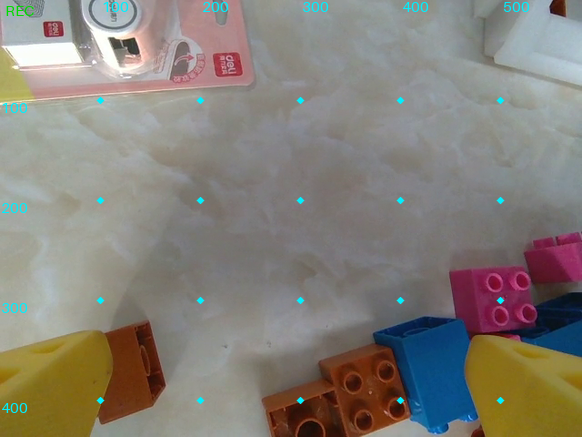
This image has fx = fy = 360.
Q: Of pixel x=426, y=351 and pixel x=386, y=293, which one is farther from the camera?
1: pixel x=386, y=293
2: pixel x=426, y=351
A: 1
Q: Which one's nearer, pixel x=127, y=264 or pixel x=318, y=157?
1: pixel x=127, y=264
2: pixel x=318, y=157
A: 1
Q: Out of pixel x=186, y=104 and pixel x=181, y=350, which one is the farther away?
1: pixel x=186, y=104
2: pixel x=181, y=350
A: 1
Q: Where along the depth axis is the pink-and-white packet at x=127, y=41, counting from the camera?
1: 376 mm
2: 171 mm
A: 2
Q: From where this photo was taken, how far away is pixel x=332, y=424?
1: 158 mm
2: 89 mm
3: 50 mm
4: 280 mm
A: 1
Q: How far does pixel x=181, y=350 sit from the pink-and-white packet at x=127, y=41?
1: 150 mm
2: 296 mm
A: 1
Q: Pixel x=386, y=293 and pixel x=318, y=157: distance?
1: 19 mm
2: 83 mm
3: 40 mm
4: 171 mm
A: 2
